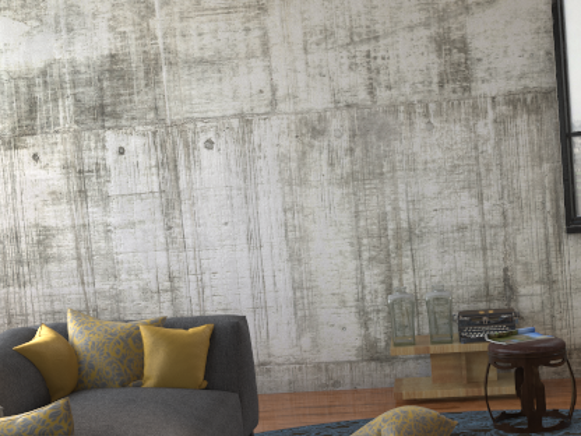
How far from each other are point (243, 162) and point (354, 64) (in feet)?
3.18

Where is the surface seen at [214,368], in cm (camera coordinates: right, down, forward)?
(-36, 70, 575)

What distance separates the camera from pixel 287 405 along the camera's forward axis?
784 centimetres

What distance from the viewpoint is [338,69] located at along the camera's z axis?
320 inches

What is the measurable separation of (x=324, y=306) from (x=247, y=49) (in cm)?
177

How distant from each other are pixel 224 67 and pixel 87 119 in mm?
995

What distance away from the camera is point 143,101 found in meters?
8.27

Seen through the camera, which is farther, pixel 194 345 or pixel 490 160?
pixel 490 160

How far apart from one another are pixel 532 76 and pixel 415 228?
1.23 metres

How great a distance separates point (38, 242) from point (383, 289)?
2364mm

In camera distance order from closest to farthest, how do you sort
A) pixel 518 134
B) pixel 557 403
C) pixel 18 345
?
pixel 18 345 → pixel 557 403 → pixel 518 134

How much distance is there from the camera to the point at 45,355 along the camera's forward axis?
554cm

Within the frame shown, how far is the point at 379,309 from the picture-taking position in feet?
26.9

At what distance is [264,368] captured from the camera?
8.29 metres

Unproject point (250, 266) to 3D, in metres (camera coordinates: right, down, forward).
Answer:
(-0.27, 0.32, 8.26)

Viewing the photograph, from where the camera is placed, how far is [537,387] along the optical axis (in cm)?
659

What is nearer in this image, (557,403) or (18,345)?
(18,345)

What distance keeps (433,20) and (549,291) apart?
6.24 ft

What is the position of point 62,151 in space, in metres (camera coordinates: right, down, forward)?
(-1.55, -0.45, 8.35)

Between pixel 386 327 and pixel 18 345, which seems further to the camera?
pixel 386 327

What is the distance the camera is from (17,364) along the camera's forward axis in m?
5.37

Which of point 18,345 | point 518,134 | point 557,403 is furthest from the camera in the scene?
point 518,134

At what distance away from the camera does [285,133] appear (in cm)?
818
